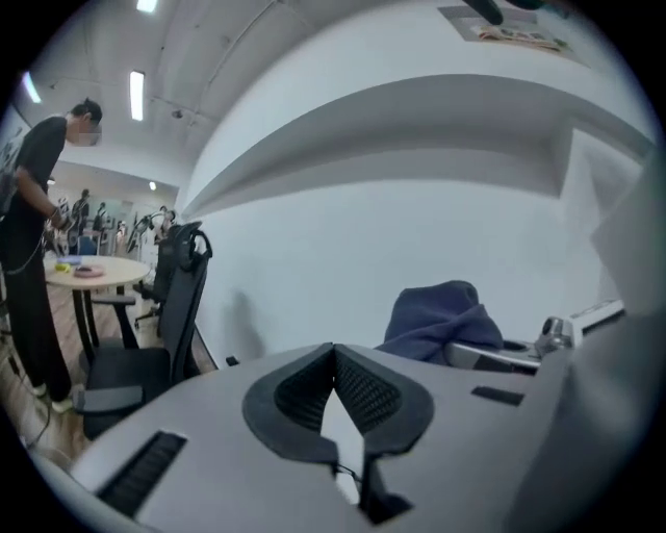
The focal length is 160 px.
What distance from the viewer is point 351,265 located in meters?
0.42

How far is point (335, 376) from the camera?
0.10 meters

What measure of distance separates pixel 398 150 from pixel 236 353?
1221 mm

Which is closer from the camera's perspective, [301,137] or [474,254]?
[474,254]

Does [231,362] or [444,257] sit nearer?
[444,257]

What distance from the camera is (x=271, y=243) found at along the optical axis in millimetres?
632

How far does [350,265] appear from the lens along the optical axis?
0.42 metres

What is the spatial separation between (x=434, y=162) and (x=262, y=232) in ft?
2.25

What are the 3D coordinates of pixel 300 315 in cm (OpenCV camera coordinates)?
(-11.2, 16.9, 51.5)

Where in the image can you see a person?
[29, 229]

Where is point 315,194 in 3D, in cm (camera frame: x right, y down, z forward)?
(-5.9, -24.8, 50.9)

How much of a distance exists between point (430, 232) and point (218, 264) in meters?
1.28

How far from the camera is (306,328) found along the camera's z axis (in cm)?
49.8

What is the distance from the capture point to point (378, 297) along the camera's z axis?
37.5cm

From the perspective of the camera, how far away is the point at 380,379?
0.06m

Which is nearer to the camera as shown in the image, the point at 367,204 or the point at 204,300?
the point at 367,204

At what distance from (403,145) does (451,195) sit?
0.641 ft

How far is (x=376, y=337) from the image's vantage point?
0.37 m

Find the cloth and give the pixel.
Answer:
[438, 319]
